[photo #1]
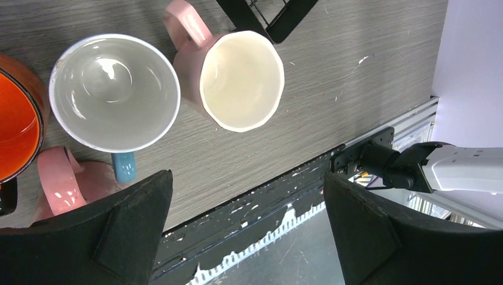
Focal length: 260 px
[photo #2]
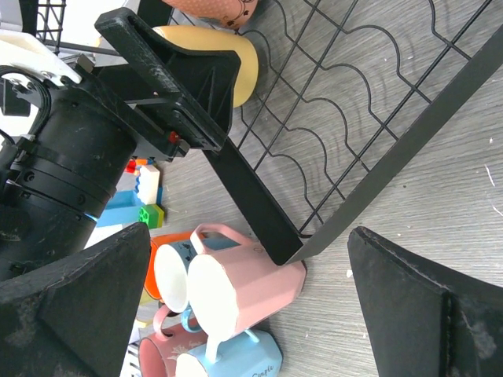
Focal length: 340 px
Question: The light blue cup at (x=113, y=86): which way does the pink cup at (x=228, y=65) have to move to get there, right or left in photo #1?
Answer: left

